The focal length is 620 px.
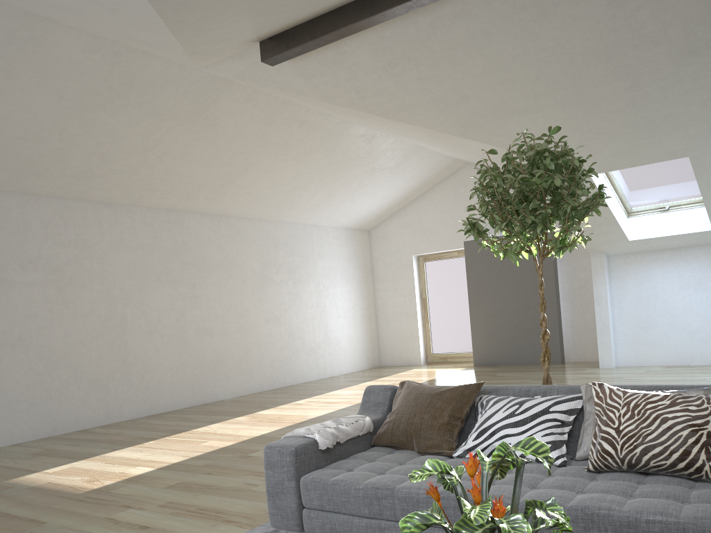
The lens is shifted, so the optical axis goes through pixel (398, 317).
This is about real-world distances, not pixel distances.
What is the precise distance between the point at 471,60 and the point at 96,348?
18.1 ft

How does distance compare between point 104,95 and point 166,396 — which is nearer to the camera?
point 104,95

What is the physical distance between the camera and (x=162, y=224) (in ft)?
27.7

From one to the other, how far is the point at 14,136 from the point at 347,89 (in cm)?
330

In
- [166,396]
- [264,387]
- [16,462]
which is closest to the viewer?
[16,462]

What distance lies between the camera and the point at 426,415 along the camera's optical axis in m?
3.02

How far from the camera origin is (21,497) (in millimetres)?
4407

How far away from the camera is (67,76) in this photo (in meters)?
5.60

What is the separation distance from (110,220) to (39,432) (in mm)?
2700

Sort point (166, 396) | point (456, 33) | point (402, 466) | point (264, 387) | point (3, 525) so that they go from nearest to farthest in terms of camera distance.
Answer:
point (402, 466) → point (3, 525) → point (456, 33) → point (166, 396) → point (264, 387)

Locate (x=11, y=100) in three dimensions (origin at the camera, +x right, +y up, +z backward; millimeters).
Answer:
(-3524, 1975, -5616)

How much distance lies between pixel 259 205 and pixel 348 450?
281 inches

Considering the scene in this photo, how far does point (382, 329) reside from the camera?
12.5 meters

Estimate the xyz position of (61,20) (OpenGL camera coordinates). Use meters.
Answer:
(-2.68, 2.36, -4.90)

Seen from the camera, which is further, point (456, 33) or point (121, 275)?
point (121, 275)

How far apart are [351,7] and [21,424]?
5573mm

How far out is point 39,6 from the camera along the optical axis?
14.5 feet

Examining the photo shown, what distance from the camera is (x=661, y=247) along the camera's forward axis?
8674mm

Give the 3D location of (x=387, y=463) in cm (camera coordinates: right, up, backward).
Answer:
(-5, -67, -284)

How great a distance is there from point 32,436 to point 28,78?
150 inches

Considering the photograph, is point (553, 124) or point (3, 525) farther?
point (553, 124)

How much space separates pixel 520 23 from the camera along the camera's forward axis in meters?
5.12

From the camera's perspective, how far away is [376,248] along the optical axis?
40.9ft
